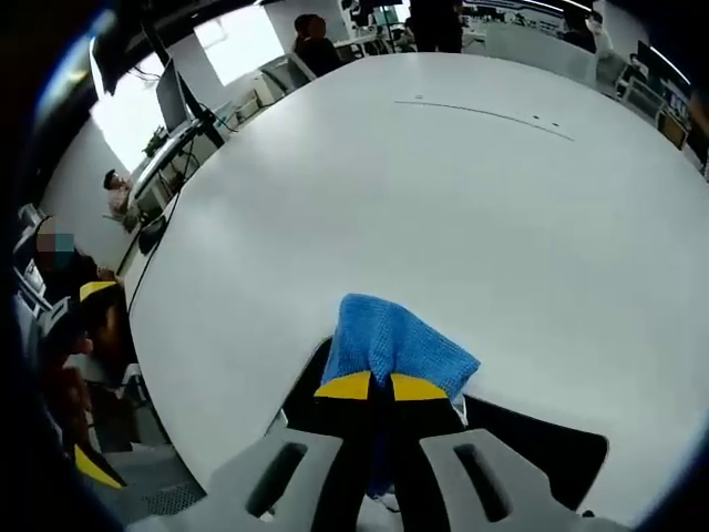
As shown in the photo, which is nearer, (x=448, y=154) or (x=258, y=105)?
(x=448, y=154)

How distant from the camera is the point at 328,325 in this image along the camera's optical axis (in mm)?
161

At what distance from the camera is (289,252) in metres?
0.205

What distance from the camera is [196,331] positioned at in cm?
19.0

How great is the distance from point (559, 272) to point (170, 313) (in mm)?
417

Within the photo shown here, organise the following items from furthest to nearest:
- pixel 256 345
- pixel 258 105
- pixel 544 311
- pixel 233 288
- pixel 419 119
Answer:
pixel 258 105, pixel 419 119, pixel 233 288, pixel 256 345, pixel 544 311

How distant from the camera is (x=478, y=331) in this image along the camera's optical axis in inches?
5.24

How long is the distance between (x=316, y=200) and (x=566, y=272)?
0.243 m

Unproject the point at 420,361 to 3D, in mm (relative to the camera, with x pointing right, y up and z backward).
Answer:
(28, -48, -111)

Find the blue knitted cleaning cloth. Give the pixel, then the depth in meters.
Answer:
[393, 338], 0.120 meters

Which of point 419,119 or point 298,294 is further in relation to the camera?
point 419,119

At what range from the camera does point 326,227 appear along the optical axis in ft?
0.683

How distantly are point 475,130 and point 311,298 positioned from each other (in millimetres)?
285

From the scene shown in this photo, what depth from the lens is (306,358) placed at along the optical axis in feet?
0.497

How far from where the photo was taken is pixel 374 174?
23.1cm

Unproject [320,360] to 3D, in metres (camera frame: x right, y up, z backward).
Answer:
(-0.031, -0.061, -0.146)

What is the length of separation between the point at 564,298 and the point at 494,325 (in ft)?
0.209

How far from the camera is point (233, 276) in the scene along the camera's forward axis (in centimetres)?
21.1
